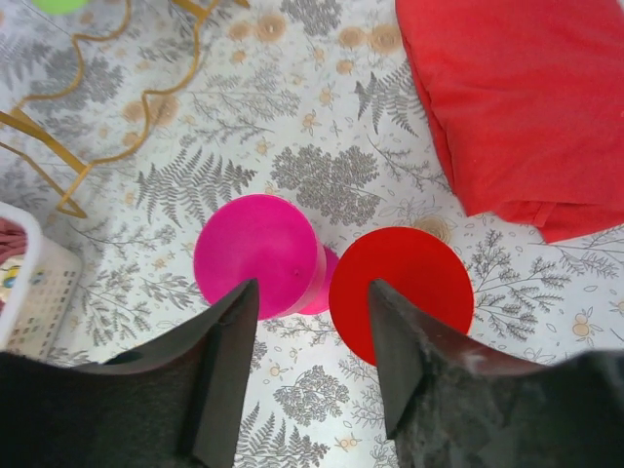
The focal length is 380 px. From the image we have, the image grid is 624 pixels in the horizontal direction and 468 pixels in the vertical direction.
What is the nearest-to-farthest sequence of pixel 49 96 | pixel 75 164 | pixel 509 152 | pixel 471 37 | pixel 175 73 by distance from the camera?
pixel 509 152 → pixel 471 37 → pixel 75 164 → pixel 175 73 → pixel 49 96

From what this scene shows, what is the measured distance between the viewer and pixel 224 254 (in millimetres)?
281

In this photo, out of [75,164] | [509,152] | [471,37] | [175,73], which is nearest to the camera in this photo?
[509,152]

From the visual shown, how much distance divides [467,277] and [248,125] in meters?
0.332

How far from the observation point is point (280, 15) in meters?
0.479

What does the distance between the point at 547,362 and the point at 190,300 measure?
36.3cm

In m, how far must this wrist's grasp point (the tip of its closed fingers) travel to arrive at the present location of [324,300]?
0.247

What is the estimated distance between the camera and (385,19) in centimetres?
44.7

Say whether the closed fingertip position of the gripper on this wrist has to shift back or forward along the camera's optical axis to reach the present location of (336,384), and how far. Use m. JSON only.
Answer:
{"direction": "forward", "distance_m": 0.228}

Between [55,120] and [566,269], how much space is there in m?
0.649

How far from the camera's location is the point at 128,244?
1.504 feet

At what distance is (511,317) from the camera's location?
1.171 feet

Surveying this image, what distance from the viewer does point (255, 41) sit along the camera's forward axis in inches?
18.85

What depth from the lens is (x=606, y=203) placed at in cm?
33.6

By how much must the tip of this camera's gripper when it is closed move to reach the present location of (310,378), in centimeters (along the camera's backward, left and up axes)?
(-23.4, 0.4, -12.3)

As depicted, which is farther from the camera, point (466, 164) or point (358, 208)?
point (358, 208)

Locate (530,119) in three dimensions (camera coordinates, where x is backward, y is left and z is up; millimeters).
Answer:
(-350, -200, 110)

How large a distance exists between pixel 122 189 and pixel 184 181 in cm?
8.7

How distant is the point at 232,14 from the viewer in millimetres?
495

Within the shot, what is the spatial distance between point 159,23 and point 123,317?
1.293 ft

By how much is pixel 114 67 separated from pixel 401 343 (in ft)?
1.907

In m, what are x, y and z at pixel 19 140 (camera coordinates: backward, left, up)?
(-0.529, 0.416, 0.137)

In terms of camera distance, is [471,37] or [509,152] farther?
[471,37]

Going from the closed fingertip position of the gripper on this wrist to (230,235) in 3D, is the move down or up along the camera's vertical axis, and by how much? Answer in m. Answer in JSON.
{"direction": "up", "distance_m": 0.021}

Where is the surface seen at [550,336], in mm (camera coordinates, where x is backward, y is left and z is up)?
(-347, -216, -90)

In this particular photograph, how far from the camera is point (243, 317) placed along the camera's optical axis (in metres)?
0.116

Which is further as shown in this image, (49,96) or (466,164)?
(49,96)
